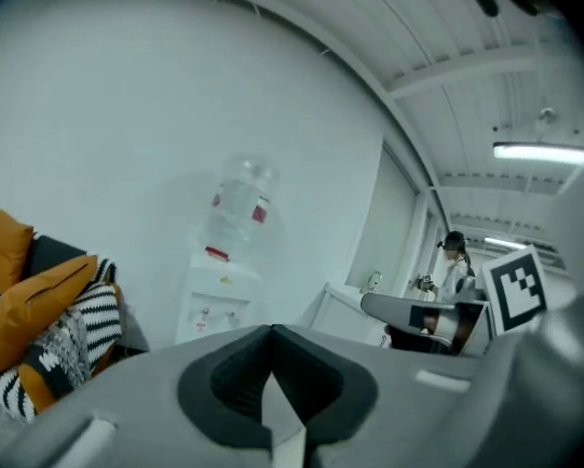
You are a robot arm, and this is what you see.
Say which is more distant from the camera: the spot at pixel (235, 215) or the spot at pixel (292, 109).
The spot at pixel (292, 109)
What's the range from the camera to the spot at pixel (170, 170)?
0.666 m
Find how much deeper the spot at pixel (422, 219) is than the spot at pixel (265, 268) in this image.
1.356 m
